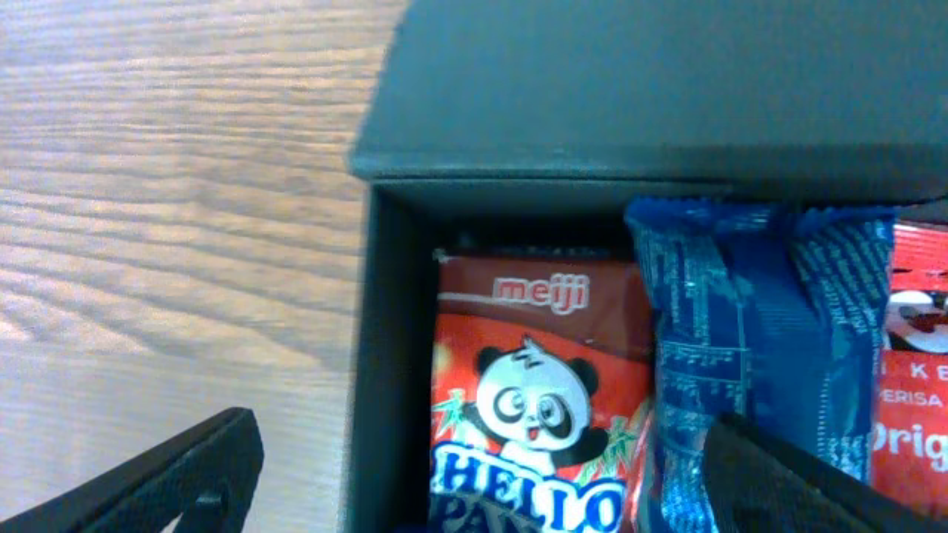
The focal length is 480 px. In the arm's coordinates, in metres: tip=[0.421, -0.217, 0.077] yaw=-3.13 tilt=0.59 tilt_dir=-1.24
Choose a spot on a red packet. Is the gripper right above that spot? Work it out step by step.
Red packet: pixel (541, 379)
Where the gripper would land: (496, 411)
Error right in the image ≈ 0.012 m
Error up in the image ≈ 0.009 m
Image right, in the arm's axes = (cos(yaw), sin(yaw)) = (cos(-3.13), sin(-3.13)) = (-1.000, -0.012)
Image up, in the arm's axes = (-sin(yaw), cos(yaw)) = (0.012, -1.000)
Move = error right × image right + error up × image up = 0.012 × (-1.000, -0.012) + 0.009 × (0.012, -1.000) = (-0.012, -0.009) m
Target = tip + move = (0.421, -0.217) + (-0.012, -0.009) = (0.409, -0.226) m
Distance to move = √((-0.012)² + (-0.009)²) = 0.015 m
Lined up (within 0.02 m)? 0.015 < 0.02, so yes
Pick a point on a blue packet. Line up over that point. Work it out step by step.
Blue packet: pixel (765, 273)
Where the gripper would land: (496, 411)
Error right in the image ≈ 0.058 m
Error up in the image ≈ 0.033 m
Image right, in the arm's axes = (cos(yaw), sin(yaw)) = (cos(-3.13), sin(-3.13)) = (-1.000, -0.012)
Image up, in the arm's axes = (-sin(yaw), cos(yaw)) = (0.012, -1.000)
Move = error right × image right + error up × image up = 0.058 × (-1.000, -0.012) + 0.033 × (0.012, -1.000) = (-0.058, -0.034) m
Target = tip + move = (0.421, -0.217) + (-0.058, -0.034) = (0.363, -0.251) m
Distance to move = √((-0.058)² + (-0.034)²) = 0.067 m
Lined up to begin with (within 0.02 m)? 0.067 ≥ 0.02, so no
